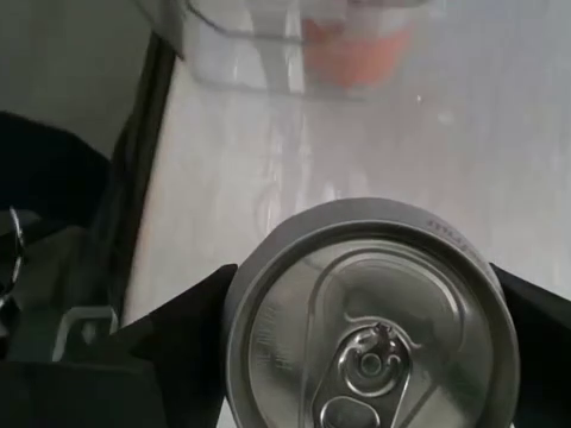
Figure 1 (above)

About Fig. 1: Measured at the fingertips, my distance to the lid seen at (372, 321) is 3.1cm.
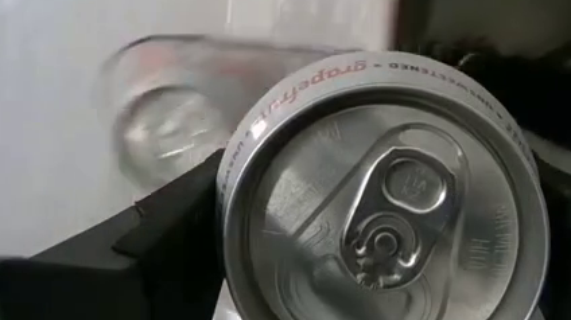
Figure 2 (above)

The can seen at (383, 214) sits 2.8cm from the gripper's fingertips.
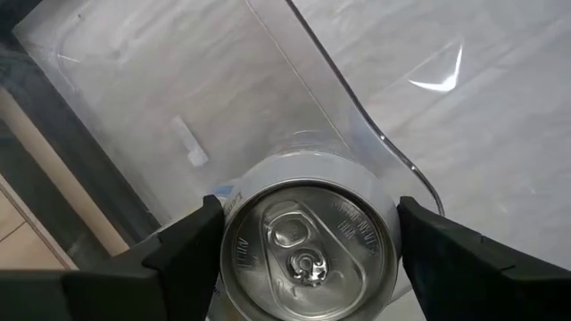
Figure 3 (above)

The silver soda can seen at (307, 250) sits 1.6cm from the gripper's fingertips.
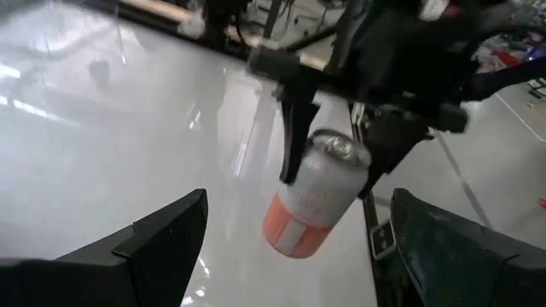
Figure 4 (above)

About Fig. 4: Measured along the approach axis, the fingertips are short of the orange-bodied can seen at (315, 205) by 10.5cm.
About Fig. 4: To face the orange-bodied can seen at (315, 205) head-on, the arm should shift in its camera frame down.
